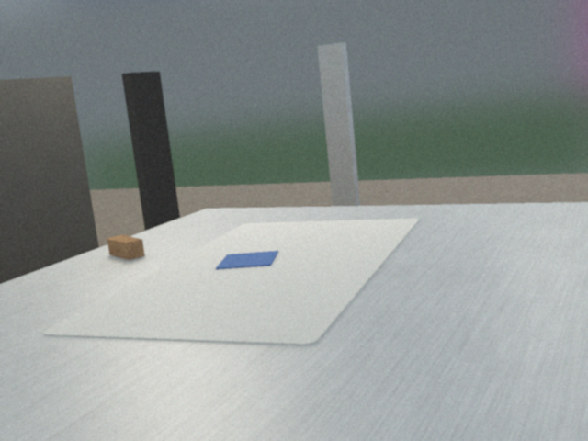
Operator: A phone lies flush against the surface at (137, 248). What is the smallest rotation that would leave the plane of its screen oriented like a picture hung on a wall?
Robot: 0°
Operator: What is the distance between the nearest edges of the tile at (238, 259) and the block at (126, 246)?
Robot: 4.5 in
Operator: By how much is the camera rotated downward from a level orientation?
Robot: 11°
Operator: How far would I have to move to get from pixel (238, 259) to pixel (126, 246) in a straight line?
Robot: 6.0 in
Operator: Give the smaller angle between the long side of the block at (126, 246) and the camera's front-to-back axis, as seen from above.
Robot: 39°
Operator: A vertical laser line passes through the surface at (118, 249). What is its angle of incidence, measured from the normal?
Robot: 90°
